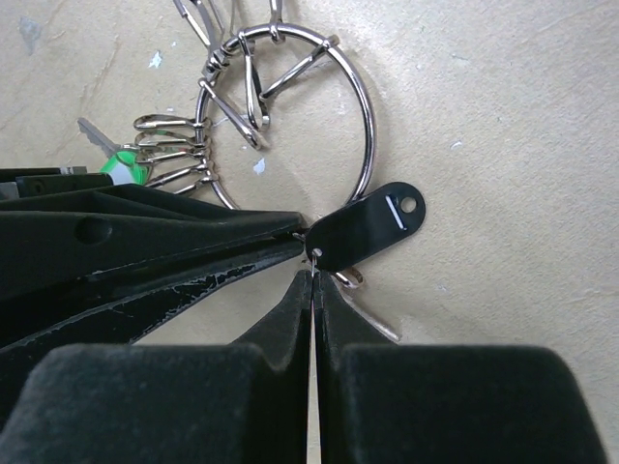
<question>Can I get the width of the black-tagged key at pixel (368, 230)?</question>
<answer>2.2 centimetres.</answer>
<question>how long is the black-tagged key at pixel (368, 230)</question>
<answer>4.9 centimetres.</answer>
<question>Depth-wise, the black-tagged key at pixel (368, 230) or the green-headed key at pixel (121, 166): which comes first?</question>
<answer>The black-tagged key.</answer>
